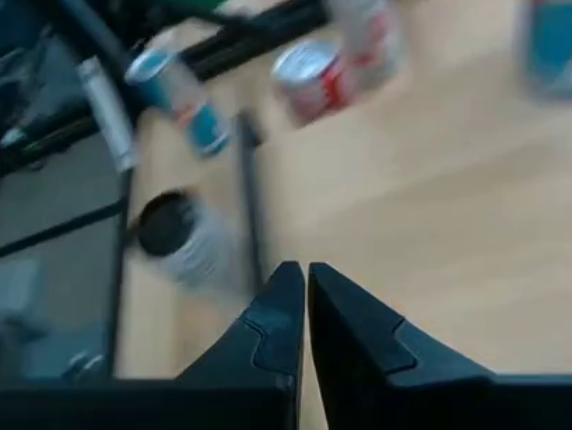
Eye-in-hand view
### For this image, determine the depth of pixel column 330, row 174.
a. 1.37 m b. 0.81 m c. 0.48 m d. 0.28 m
d.

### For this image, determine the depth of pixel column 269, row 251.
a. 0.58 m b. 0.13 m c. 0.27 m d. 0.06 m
c.

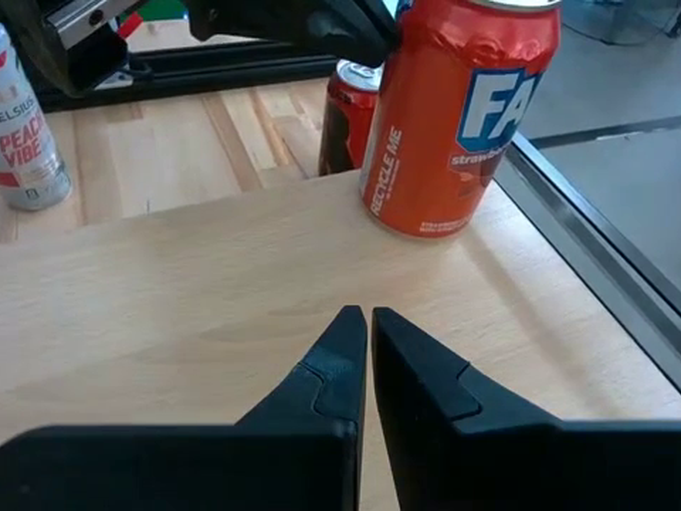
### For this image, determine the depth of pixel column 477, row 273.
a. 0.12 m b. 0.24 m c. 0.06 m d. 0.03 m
b.

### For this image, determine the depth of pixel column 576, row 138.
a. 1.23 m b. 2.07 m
b.

